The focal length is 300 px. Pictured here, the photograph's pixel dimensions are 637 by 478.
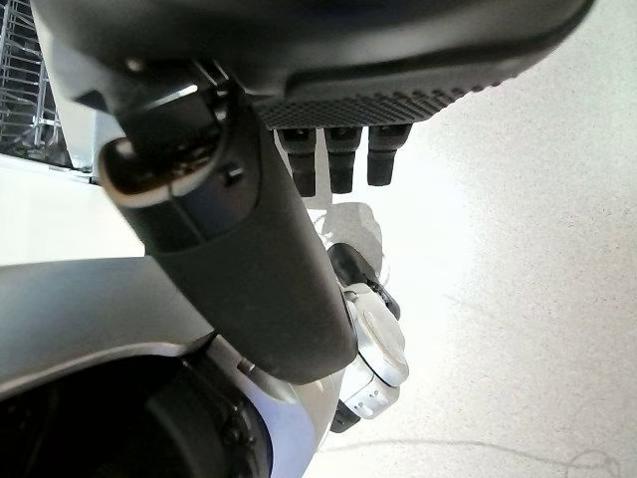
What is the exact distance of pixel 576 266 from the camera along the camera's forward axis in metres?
0.557

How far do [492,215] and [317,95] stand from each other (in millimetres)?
626

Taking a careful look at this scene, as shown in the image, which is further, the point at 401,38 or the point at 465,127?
the point at 465,127

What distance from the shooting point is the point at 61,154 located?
48.9cm

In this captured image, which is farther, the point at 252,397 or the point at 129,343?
the point at 252,397

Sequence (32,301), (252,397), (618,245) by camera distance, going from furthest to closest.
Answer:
(618,245) > (252,397) > (32,301)

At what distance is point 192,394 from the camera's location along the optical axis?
101 millimetres

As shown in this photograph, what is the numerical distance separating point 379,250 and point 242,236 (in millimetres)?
587

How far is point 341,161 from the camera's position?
0.167m

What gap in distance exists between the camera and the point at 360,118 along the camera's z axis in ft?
0.261

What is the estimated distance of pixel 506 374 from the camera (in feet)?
1.909

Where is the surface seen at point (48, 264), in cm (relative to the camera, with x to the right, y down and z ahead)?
(-8.4, 0.5, 9.4)

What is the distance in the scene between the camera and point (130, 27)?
0.041 meters

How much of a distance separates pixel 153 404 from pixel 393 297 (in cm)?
57.5

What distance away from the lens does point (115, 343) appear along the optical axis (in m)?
0.084

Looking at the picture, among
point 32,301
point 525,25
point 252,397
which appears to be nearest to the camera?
point 525,25

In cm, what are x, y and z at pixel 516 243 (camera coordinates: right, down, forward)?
(38.0, -1.0, 57.8)

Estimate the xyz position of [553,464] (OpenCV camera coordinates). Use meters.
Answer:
(0.450, 0.411, 0.567)

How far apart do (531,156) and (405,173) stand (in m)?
0.231

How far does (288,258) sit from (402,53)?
4.6 cm

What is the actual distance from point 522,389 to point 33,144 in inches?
36.66

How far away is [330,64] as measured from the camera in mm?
50
